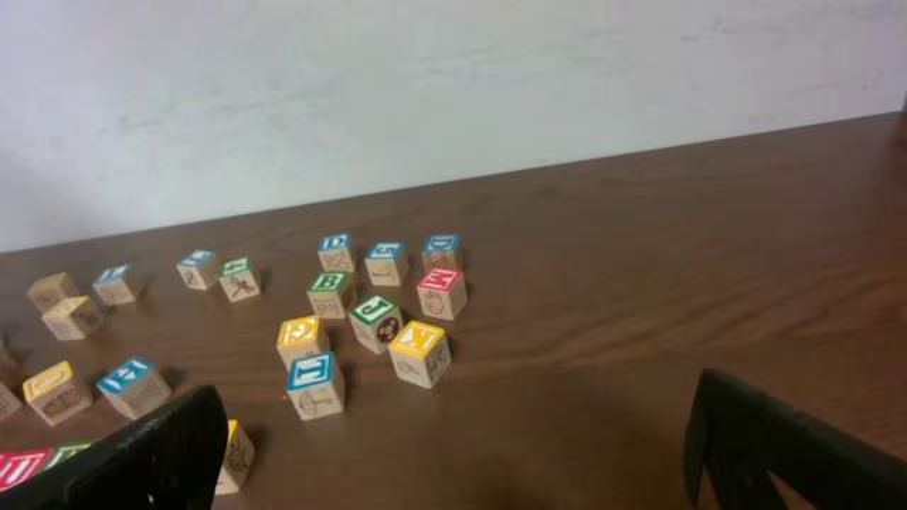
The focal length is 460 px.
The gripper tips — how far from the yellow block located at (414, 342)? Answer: 22.4cm
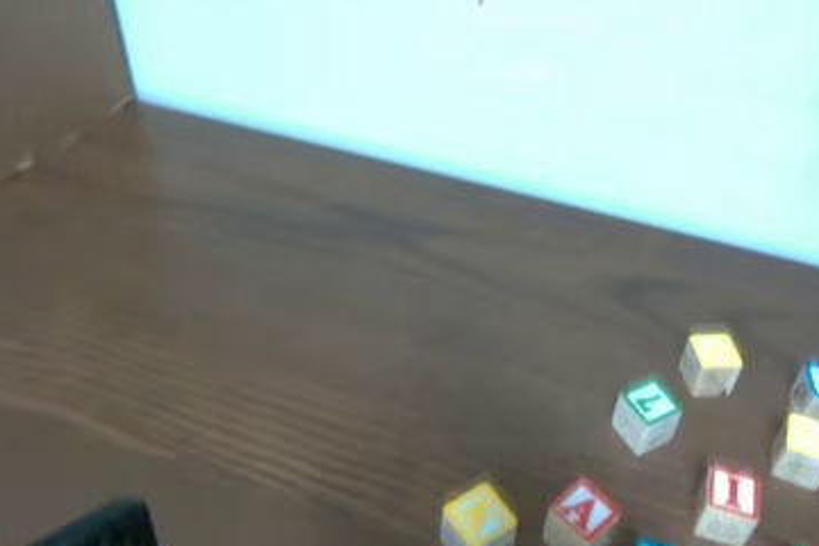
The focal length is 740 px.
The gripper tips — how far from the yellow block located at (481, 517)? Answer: 30.7cm
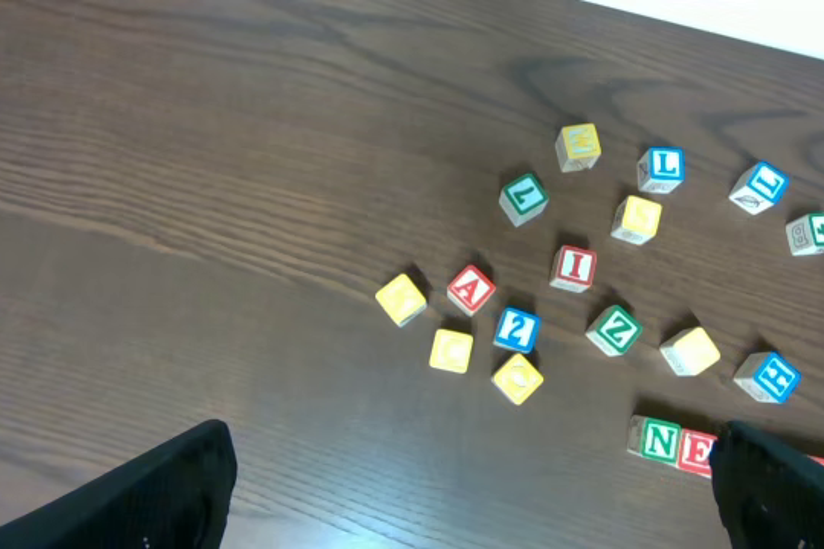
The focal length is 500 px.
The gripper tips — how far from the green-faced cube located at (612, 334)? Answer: 32.7cm
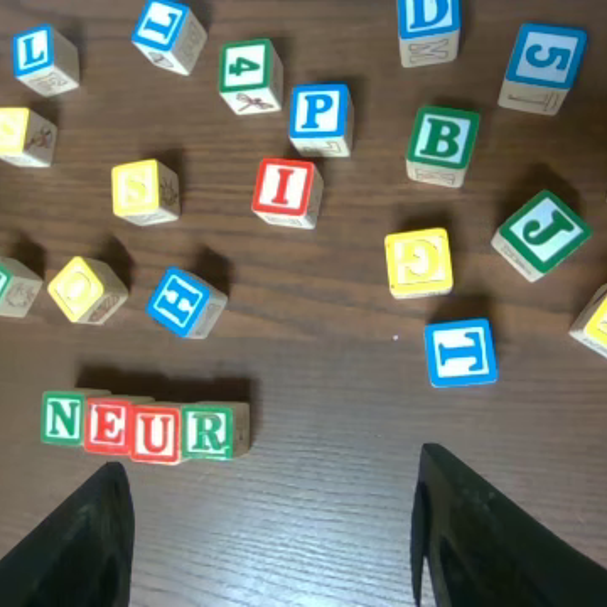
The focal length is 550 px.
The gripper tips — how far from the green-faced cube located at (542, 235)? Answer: 21.8cm
